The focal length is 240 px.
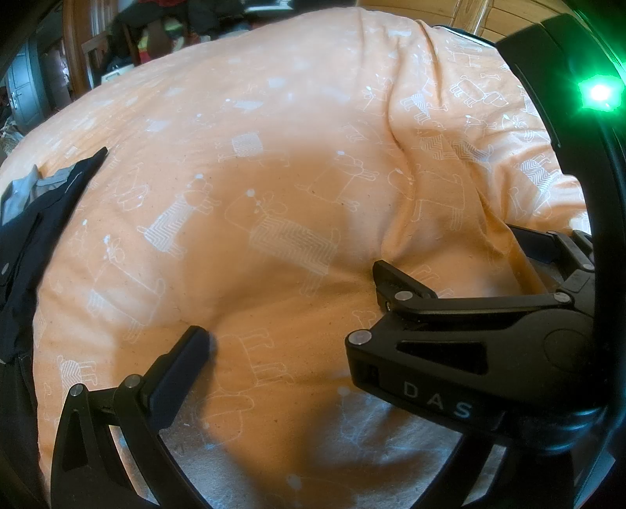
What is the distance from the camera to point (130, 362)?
0.103 metres

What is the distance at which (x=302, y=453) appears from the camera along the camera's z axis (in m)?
0.093

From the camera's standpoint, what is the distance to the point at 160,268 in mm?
129

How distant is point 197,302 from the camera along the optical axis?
4.92 inches

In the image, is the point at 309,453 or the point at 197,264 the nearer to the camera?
the point at 309,453

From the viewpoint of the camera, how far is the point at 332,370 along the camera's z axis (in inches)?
4.48

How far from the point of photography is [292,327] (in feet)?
0.405

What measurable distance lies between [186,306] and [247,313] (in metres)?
0.037

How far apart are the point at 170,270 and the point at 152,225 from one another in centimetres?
4.5

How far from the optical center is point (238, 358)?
0.116 m

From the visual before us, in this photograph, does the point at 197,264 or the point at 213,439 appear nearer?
the point at 213,439

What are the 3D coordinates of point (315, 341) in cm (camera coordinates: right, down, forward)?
(0.2, 4.1, 11.9)

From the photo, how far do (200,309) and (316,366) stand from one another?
0.070 m

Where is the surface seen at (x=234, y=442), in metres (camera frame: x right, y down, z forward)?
(-0.039, 0.091, 0.092)

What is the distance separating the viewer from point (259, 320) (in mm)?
125

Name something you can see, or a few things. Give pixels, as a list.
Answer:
- dark garment [27, 235]
- green light [601, 94]
